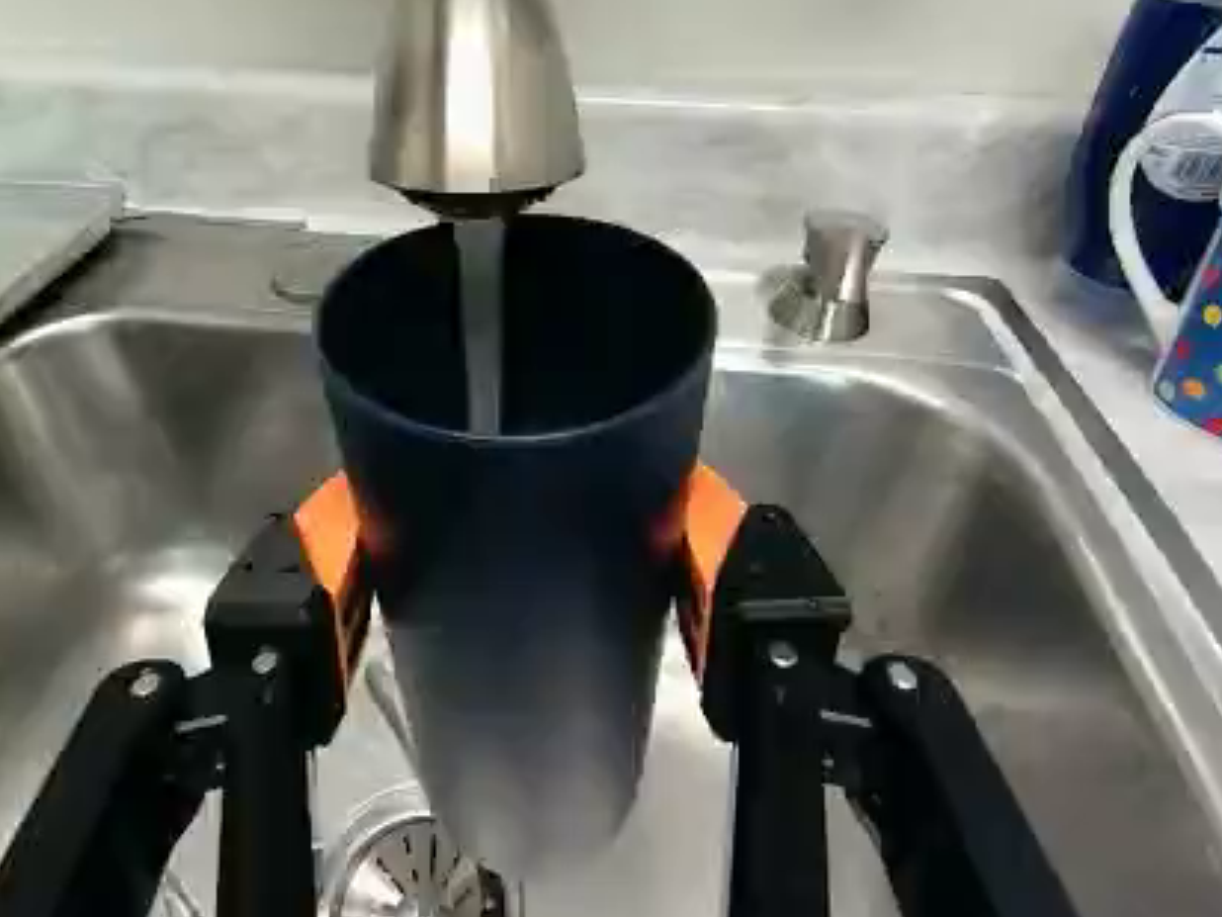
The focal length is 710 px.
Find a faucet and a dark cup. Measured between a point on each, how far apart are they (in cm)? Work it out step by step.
Faucet: pixel (473, 129), depth: about 15.2 cm
Dark cup: pixel (526, 544), depth: about 12.0 cm
Gap in the image plane: about 8.2 cm
Depth gap = 15.2 - 12.0 = 3.2 cm
Total distance = sqrt(gap in the image plane^2 + depth gap^2) = sqrt(8.2^2 + 3.2^2) = 8.8 cm
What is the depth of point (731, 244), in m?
0.462
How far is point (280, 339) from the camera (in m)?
0.405
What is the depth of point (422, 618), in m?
0.141
